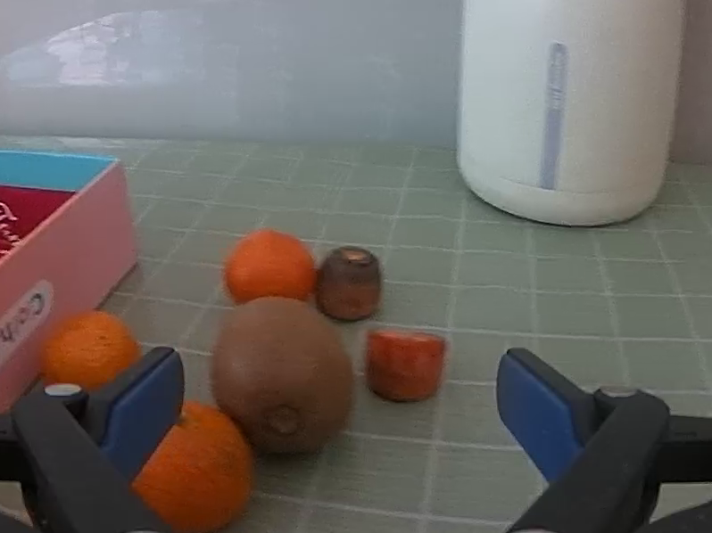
(1) To shift the view from the brown kiwi toward the orange chunk, should the camera pan left or right?
Solution: right
(2) If the arm is centered on the orange chunk and needs to be centered on the brown kiwi, does it move right or left in the camera view?
Solution: left
(3) After a horizontal flip (left swapped with right), which half of the image would the part of the red-lined open box at (72, 249) be in, left or right?
Solution: right
(4) If the image is covered over from the bottom upward, is the brown kiwi hidden before the small brown fruit at (351, 282)?
Solution: yes
